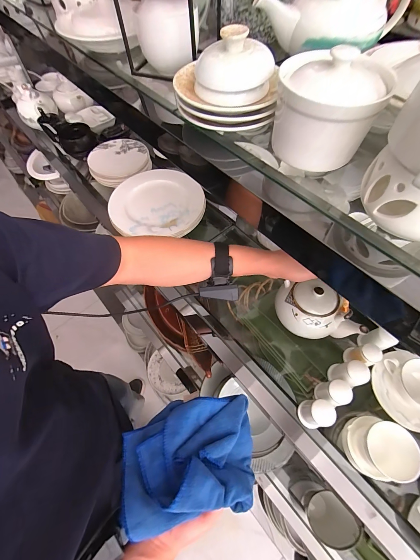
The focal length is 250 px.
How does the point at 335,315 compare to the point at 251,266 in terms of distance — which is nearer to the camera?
the point at 251,266

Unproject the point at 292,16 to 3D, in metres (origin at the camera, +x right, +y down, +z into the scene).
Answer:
(0.114, -0.366, 0.340)

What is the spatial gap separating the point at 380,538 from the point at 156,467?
0.374 meters

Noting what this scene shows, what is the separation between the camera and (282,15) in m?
0.340

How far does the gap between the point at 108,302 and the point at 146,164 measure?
0.823 metres

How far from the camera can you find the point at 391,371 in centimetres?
48.4

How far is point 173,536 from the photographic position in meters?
0.332

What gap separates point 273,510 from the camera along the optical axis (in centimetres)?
94.8

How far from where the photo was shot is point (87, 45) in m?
0.455

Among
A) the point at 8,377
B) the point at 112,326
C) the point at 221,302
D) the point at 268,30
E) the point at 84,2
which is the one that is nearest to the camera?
the point at 8,377

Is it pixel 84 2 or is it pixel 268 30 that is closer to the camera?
pixel 268 30

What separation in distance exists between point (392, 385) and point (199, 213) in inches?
22.53

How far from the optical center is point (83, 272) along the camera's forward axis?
0.953 feet

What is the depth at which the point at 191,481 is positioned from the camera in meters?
0.334

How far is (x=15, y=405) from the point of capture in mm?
218

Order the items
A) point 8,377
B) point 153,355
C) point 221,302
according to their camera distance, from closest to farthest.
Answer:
point 8,377 → point 221,302 → point 153,355

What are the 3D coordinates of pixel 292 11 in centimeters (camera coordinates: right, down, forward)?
(11.5, -37.4, 34.2)

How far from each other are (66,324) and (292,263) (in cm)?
161.0

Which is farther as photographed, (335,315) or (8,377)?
(335,315)

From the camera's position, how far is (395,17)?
0.368m

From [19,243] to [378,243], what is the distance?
0.342m

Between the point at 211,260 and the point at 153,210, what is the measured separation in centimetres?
37.5

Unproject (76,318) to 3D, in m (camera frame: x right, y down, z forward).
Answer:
(-0.854, 0.249, 1.573)
